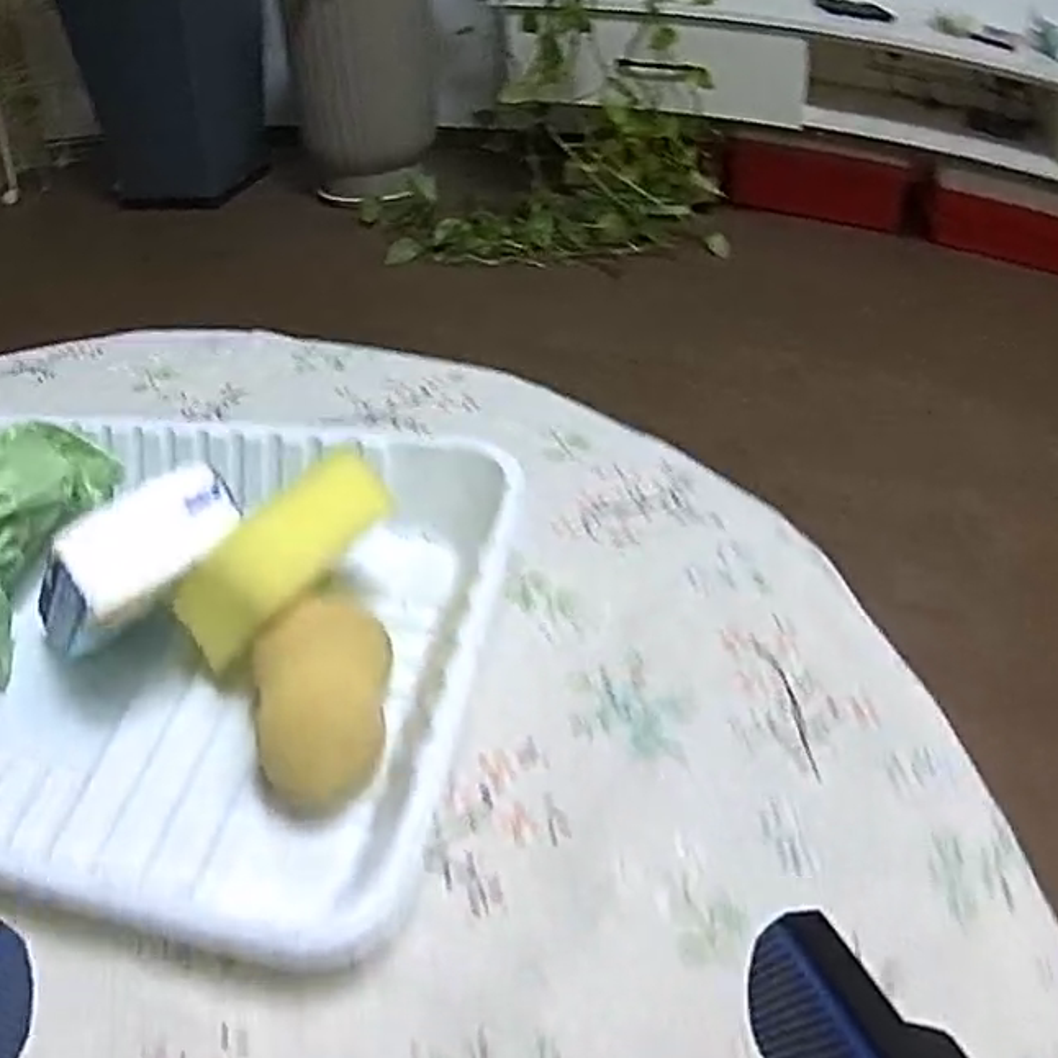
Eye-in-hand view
Counting the tissue pack and the rounded tan sponge, how many lie further left in the image than the rounded tan sponge: none or one?
one
Which way does the tissue pack slide in the picture if it's pulled away from the rounded tan sponge, right or left?
left
If you cropped rows off the bottom of the photo one at a time, which of the tissue pack or the rounded tan sponge would disappear first?
the rounded tan sponge
